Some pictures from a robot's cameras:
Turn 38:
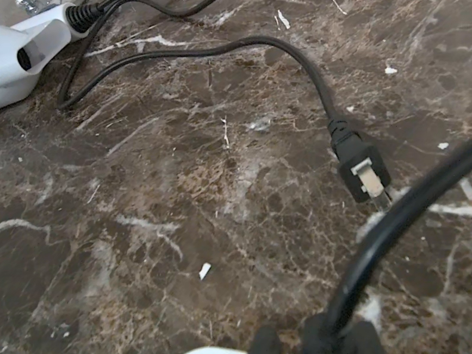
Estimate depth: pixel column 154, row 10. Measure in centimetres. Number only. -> 38.6
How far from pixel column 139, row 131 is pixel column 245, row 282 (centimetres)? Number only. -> 14.3
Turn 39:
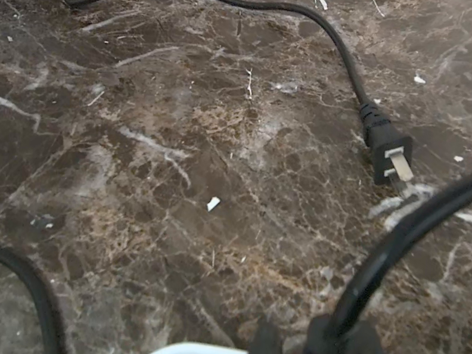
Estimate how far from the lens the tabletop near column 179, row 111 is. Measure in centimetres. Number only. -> 24.3
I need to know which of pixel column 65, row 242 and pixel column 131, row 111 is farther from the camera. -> pixel column 131, row 111
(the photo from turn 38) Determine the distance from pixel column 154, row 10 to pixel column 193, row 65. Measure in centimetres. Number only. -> 11.6
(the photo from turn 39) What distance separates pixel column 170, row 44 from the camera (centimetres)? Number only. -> 28.0
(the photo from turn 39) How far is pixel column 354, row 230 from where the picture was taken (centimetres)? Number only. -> 18.0
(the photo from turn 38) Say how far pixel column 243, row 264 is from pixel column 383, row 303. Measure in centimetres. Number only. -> 6.8
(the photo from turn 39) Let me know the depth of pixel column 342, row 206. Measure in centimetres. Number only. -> 18.8
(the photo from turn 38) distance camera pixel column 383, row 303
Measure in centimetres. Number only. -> 15.4
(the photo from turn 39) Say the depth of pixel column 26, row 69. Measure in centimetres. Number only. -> 29.0
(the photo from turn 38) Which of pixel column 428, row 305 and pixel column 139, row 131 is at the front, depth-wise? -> pixel column 428, row 305
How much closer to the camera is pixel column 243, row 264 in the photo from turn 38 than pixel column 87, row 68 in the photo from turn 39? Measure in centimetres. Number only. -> 8.4
